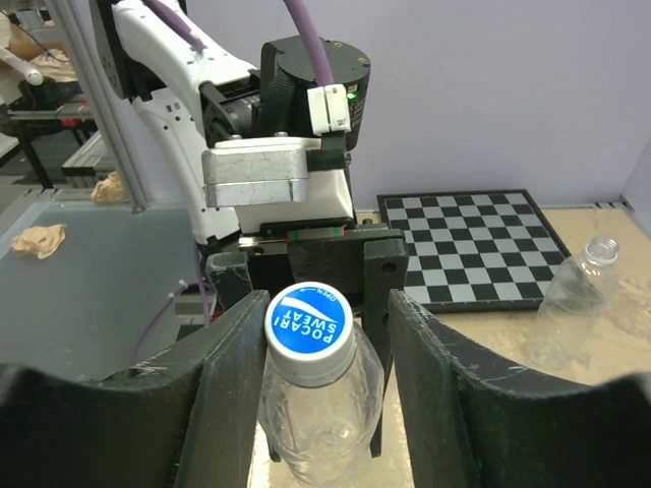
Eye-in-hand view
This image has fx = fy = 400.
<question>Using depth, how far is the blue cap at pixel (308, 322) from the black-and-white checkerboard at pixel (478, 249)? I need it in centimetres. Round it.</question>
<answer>Looks like 63 centimetres.</answer>
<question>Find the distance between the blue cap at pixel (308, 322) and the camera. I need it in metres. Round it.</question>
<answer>Looks like 0.13 metres.</answer>
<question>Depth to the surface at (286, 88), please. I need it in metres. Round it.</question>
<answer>It's about 0.22 metres away.</answer>
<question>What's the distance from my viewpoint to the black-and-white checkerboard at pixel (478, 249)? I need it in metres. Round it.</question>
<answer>0.70 metres or so.</answer>
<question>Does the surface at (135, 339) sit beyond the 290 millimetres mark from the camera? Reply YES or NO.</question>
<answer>YES.</answer>
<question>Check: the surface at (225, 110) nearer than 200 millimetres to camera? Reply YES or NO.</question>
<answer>NO.</answer>
